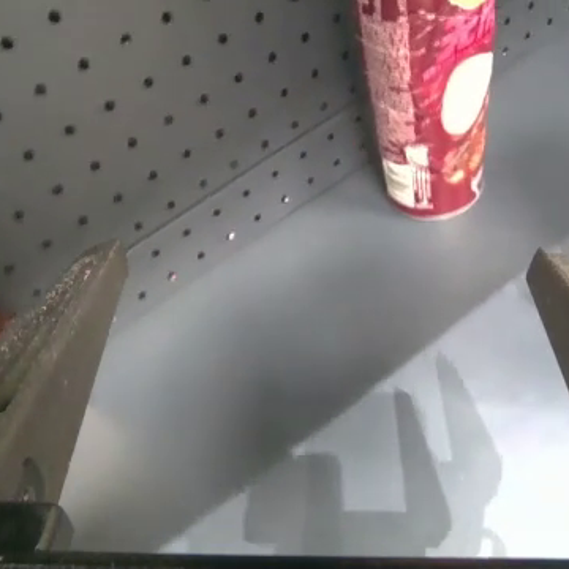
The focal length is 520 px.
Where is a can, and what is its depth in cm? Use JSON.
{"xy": [424, 37], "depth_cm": 25.8}
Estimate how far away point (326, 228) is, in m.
0.379
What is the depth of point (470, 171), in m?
0.332
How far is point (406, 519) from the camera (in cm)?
25.3
